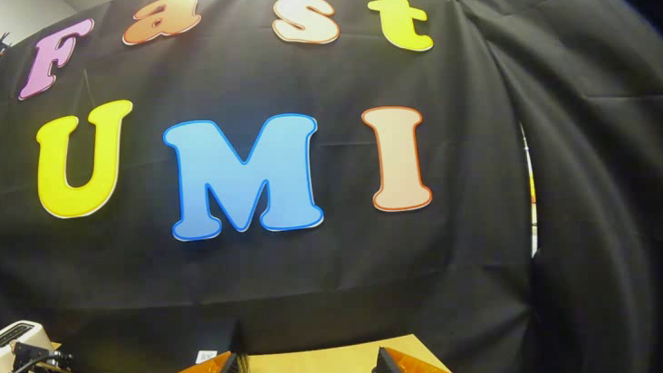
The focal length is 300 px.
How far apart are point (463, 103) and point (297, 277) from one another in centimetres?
69.5

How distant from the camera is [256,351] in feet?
1.883

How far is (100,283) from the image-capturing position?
1.605 feet

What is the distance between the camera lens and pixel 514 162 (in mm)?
703

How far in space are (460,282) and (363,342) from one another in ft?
1.053

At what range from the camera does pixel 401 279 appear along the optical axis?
674mm

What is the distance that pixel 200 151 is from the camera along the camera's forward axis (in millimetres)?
587

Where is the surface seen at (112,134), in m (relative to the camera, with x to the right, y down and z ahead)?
(-0.501, -0.167, 0.531)

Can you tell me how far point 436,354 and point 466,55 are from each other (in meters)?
1.008

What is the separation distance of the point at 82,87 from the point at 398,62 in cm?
84.9

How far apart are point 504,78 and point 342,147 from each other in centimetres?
58.6

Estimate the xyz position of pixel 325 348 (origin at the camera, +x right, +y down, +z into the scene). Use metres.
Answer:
(-0.005, 0.452, 0.615)

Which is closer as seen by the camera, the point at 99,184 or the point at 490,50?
the point at 99,184

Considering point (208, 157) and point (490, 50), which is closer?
point (208, 157)

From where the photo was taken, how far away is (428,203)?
70.7 centimetres

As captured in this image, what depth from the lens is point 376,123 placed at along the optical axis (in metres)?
0.691

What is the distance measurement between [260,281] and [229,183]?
256mm

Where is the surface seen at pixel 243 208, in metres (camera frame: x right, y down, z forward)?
(-0.190, 0.051, 0.601)

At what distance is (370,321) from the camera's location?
25.49 inches

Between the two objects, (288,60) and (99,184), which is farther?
(288,60)

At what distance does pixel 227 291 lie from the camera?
0.575 meters
